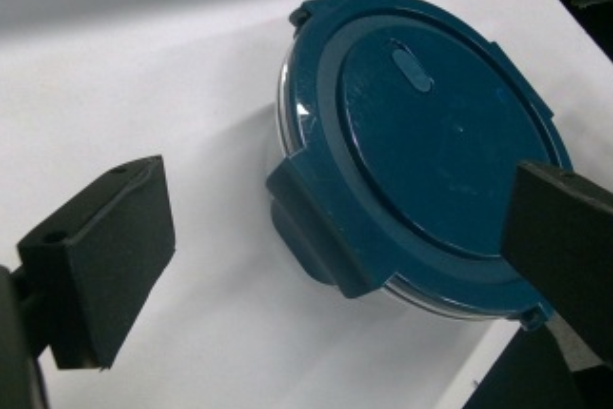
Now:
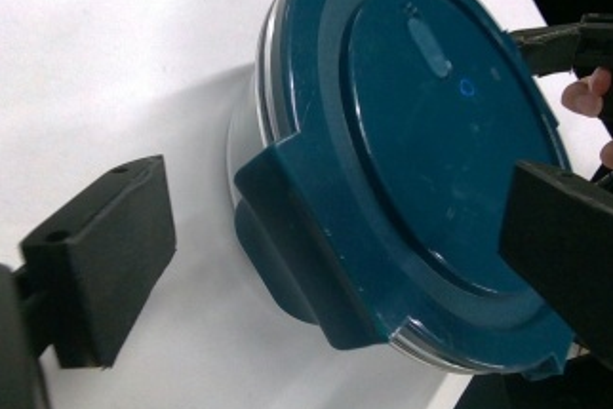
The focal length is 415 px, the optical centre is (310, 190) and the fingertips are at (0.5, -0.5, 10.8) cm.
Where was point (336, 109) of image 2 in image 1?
[334, 128]
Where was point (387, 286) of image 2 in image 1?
[379, 249]
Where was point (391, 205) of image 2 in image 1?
[381, 191]
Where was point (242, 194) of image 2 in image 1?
[273, 195]
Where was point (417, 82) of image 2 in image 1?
[402, 99]
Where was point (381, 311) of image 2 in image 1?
[374, 266]
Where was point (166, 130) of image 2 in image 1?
[221, 157]
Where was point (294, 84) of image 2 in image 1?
[300, 114]
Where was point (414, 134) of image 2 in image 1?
[399, 138]
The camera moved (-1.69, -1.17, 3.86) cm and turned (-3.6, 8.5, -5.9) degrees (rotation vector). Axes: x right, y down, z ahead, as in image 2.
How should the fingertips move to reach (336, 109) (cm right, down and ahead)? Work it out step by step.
Same point in image 1: (334, 128)
Lens distortion: small
Corrected for the turn = (334, 128) rotated by (3.6, -8.5, 5.9) degrees = (280, 101)
Disparity in x = 280 − 336 = -56 px
Pixels from centre = 280 − 310 = -30 px
Depth = (focal length × move right − pixels from centre × move ahead) ÷ disparity = (415 × (-1.69) − (-30) × 3.86) ÷ (-56) = (-701.35 − (-115.8)) ÷ (-56) = -585.55 ÷ (-56) = 10.5 cm
Right of the camera = (x − centre x) × depth ÷ focal length = (336 − 310) × 10.5 ÷ 415 = 0.7 cm
Down from the camera = (y − centre y) × depth ÷ focal length = (109 − 190) × 10.5 ÷ 415 = -2.0 cm
From the fingertips = (right, down, depth) − fingertips = (0.7, -2.0, 10.5) − (0.5, -0.5, 10.8) = (0.2, -1.5, -0.3) cm
Between the fingers? maybe
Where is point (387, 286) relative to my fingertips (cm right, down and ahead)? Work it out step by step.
Same point in image 1: (379, 249)
Lens distortion: small
Corrected for the turn = (379, 249) rotated by (3.6, -8.5, 5.9) degrees = (312, 226)
Disparity in x = 312 − 387 = -75 px
Pixels from centre = 312 − 310 = 2 px
Depth = (focal length × move right − pixels from centre × move ahead) ÷ disparity = (415 × (-1.69) − 2 × 3.86) ÷ (-75) = (-701.35 − 7.72) ÷ (-75) = -709.07 ÷ (-75) = 9.5 cm
Right of the camera = (x − centre x) × depth ÷ focal length = (387 − 310) × 9.5 ÷ 415 = 1.8 cm
Down from the camera = (y − centre y) × depth ÷ focal length = (286 − 190) × 9.5 ÷ 415 = 2.2 cm
From the fingertips = (right, down, depth) − fingertips = (1.8, 2.2, 9.5) − (0.5, -0.5, 10.8) = (1.3, 2.7, -1.3) cm
Between the fingers? no
